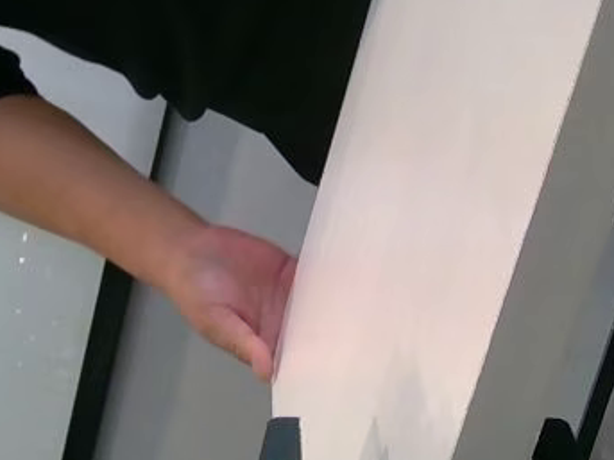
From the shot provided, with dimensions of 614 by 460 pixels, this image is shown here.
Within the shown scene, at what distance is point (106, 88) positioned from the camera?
1243 millimetres

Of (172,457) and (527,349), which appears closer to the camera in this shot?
(527,349)

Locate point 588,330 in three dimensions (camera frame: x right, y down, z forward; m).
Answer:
(0.596, 0.212, 1.431)

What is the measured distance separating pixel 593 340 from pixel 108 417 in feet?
3.259

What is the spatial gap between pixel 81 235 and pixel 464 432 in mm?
439

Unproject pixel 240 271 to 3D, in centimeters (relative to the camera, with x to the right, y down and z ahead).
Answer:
(-4.4, 2.8, 48.3)

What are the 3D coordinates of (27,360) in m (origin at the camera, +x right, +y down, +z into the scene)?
(-0.509, 0.241, 1.325)

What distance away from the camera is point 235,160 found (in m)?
1.293

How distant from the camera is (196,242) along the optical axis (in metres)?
0.487

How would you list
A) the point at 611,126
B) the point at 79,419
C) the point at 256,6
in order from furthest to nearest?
1. the point at 79,419
2. the point at 256,6
3. the point at 611,126

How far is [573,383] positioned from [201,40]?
1.208m

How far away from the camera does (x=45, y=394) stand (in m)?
1.338

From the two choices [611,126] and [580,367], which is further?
[580,367]

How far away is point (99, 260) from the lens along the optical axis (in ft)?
4.278

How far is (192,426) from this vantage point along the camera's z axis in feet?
4.498

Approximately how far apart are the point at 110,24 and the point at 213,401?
95.7 centimetres

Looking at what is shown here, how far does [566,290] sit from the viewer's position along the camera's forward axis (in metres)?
0.116

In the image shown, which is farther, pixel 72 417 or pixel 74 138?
pixel 72 417

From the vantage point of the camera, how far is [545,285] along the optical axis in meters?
0.116

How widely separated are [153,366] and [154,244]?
0.905 metres

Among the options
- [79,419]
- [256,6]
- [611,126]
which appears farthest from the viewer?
[79,419]

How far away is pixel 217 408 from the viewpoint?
136.9cm
